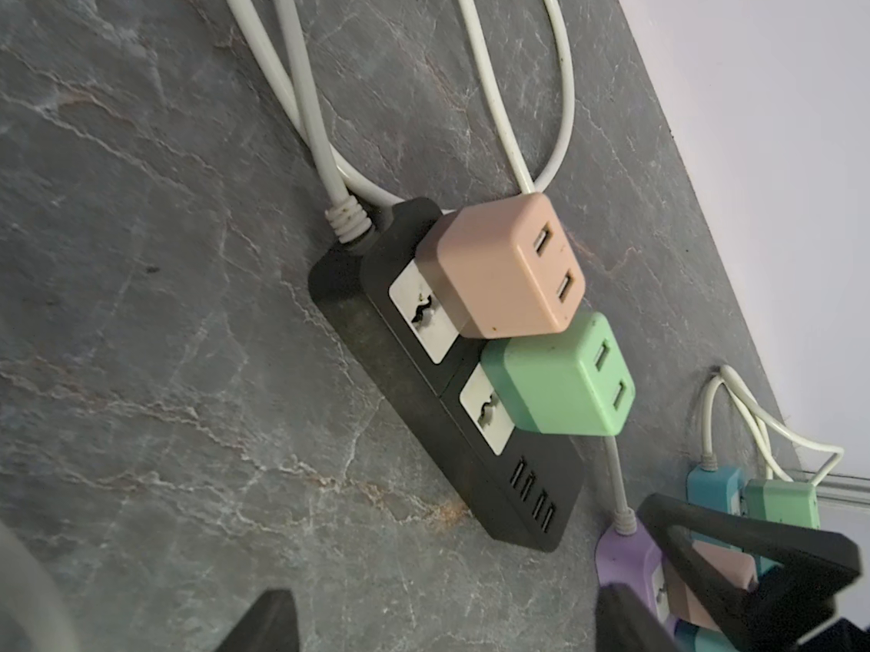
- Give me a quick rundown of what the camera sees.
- A black power strip lies on a grey marbled surface with a pink and a green adapter plugged in and pale cables running off the top. More colourful strips and adapters, including purple and blue ones, sit at the lower right, partly hidden by a black gripper-like part. A plain pale surface fills the upper right corner.
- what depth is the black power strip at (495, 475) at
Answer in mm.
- 213 mm
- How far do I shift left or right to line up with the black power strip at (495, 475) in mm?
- 26 mm right
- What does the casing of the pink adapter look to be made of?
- Smooth hard plastic
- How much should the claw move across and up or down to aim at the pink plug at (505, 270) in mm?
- 23 mm right; 28 mm up
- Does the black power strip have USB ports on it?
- Yes, there's a row of USB ports at one end of it.
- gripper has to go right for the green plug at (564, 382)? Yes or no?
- yes
